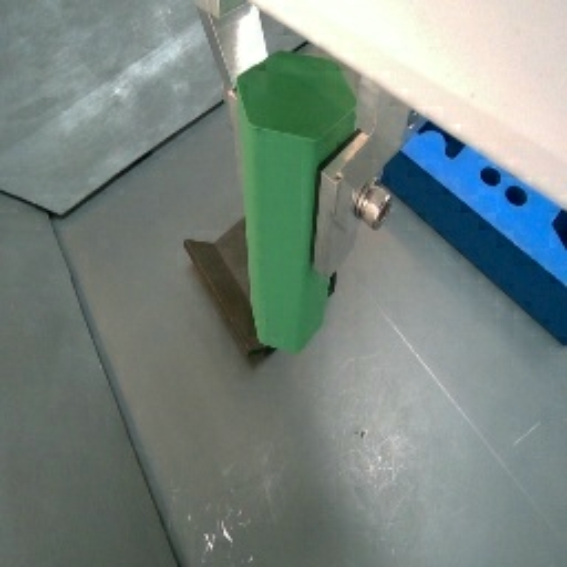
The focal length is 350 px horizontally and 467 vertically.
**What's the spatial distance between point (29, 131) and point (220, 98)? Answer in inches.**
9.3 in

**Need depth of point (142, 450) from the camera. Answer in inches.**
12.6 in

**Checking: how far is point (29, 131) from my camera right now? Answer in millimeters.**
412 mm

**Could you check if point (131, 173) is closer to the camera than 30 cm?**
no

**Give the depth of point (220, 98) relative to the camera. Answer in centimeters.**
48.1 cm

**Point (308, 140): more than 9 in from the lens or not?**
no

